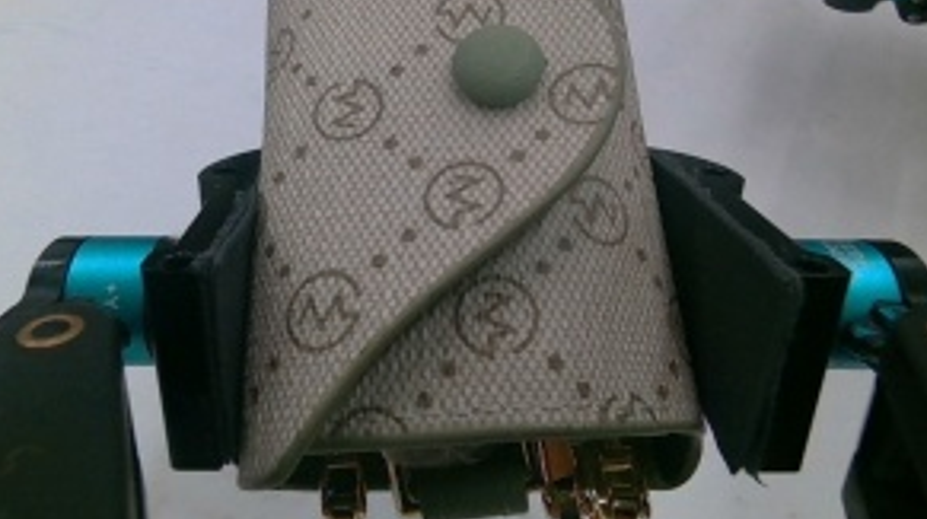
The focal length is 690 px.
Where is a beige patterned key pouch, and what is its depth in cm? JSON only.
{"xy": [463, 310], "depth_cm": 8.0}
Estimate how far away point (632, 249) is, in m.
0.086
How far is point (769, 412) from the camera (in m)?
0.076
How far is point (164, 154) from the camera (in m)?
0.282
